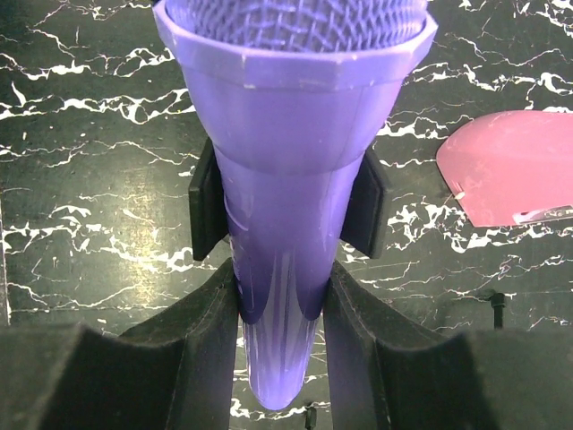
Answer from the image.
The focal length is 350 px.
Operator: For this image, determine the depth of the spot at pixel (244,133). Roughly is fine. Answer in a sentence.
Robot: Measured from the camera, the spot at pixel (244,133) is 7cm away.
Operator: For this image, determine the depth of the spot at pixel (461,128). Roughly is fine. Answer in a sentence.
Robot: The depth of the spot at pixel (461,128) is 40cm.
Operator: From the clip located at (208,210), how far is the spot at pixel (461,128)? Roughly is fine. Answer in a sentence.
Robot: Taking depth into account, the clip located at (208,210) and the spot at pixel (461,128) are 39cm apart.
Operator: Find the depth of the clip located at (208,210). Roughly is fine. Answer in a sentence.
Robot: The camera sees the clip located at (208,210) at a depth of 10cm.
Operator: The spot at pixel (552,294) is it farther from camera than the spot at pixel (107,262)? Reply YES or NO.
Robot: YES
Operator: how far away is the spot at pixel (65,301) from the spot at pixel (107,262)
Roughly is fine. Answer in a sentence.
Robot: Going straight from the spot at pixel (107,262) to the spot at pixel (65,301) covers 6cm.
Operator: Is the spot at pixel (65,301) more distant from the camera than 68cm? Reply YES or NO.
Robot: NO
